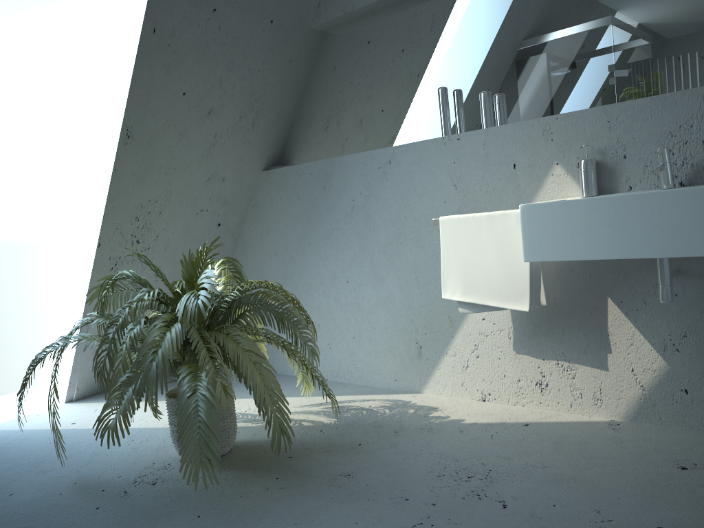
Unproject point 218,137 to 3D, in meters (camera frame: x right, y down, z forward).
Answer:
(-0.70, -0.67, 3.20)

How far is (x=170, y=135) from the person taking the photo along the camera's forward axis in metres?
2.99

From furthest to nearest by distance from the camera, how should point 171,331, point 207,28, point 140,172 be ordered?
point 140,172 > point 207,28 > point 171,331

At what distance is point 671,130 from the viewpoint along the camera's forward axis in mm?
2157

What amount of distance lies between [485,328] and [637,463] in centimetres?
88

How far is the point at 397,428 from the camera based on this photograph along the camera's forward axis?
2.59 metres

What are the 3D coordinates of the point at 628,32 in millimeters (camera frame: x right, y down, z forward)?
(1048, -879, 2315)

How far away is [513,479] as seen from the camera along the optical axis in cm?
201

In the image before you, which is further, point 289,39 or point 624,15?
point 289,39

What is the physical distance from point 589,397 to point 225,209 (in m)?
2.20

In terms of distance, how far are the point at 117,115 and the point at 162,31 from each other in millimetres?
438

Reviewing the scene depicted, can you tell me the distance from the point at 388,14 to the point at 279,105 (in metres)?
0.77

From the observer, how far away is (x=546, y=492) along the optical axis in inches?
74.8

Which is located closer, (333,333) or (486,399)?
(486,399)

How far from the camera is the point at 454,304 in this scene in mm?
2843

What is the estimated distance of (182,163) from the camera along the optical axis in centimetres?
314

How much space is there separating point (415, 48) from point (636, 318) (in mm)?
1589

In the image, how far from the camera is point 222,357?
85.5 inches

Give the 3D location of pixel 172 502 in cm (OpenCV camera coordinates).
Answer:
(-63, 83, 212)

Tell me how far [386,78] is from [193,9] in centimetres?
97

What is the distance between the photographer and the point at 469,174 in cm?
270

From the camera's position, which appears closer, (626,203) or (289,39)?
(626,203)

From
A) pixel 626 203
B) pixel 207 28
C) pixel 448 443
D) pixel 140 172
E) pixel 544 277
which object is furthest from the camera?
pixel 140 172
